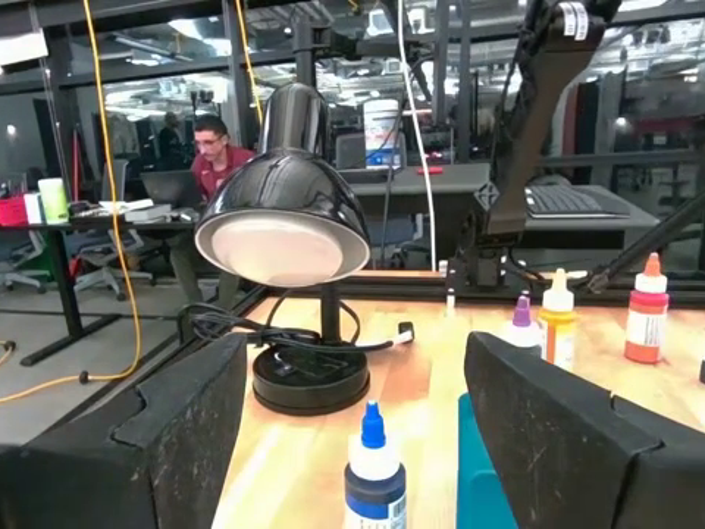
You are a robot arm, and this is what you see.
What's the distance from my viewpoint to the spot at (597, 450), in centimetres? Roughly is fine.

7 centimetres or so.

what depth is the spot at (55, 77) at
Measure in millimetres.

Roughly 3503 millimetres.

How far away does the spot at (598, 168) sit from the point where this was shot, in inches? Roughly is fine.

About 115 inches from the camera.

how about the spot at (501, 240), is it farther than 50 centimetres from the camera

yep

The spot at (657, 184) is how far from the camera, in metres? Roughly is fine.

Looks like 2.94 metres.

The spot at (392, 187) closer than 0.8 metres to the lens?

nope

